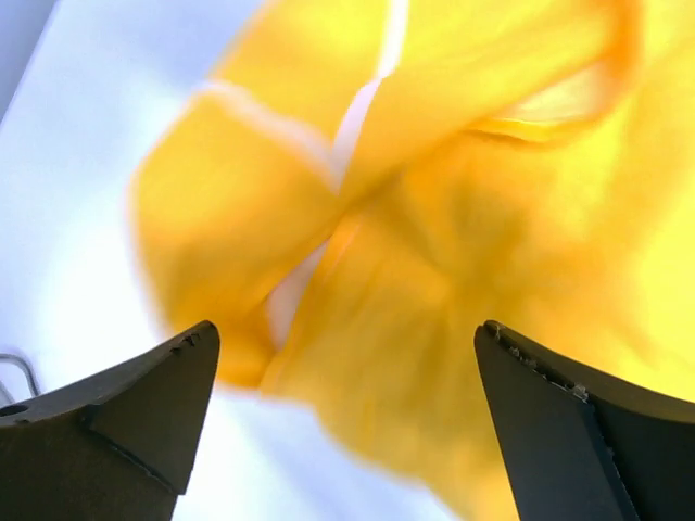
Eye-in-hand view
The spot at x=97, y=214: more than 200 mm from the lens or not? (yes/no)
Yes

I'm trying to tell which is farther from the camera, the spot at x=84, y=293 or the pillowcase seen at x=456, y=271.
Looks like the spot at x=84, y=293.

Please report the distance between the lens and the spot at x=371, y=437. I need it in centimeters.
Around 24.8 cm.

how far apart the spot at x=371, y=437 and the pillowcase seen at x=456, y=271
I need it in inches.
I get 4.3 in.

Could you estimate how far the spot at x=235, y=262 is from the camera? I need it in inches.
Around 10.8 in.

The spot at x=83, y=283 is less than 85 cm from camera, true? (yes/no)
Yes

